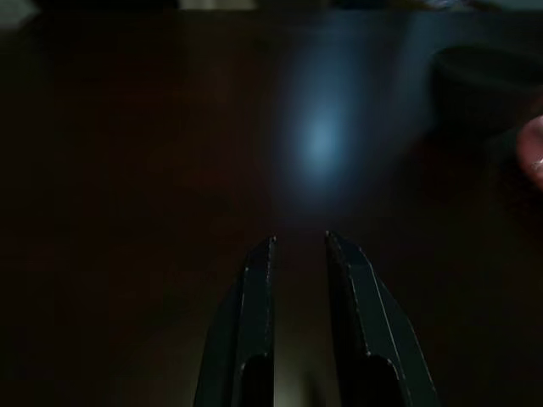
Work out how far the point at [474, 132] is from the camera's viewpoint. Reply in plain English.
It's about 30.8 cm away.
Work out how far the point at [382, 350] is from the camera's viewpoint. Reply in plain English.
It's about 6.5 cm away.
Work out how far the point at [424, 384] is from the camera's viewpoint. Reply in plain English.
It's about 6.0 cm away.
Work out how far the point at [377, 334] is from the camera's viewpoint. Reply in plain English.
It's about 6.8 cm away.
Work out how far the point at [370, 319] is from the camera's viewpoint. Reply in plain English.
It's about 7.1 cm away.
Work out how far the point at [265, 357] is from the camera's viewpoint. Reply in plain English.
It's about 6.6 cm away.
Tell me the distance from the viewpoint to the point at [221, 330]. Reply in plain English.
Maybe 7.2 cm.
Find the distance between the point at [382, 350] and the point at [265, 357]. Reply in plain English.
Looks like 2.2 cm.
